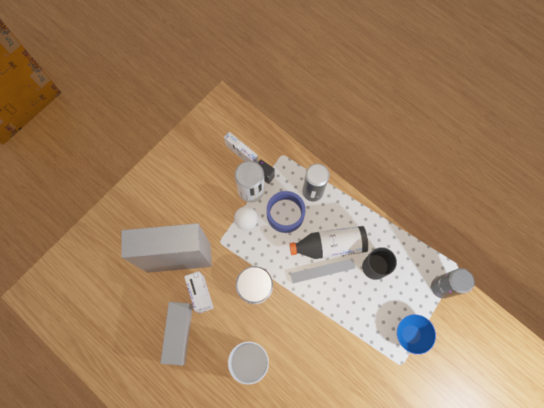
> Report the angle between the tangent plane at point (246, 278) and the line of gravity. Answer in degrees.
90 deg
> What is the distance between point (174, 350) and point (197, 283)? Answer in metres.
0.154 meters
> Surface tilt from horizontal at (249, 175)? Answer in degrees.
0 deg
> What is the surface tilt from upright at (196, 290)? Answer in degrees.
90 deg
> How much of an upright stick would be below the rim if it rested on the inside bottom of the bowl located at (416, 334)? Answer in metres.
0.041 meters
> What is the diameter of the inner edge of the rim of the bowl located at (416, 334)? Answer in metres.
0.083 meters
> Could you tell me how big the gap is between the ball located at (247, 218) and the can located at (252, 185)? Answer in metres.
0.019 meters
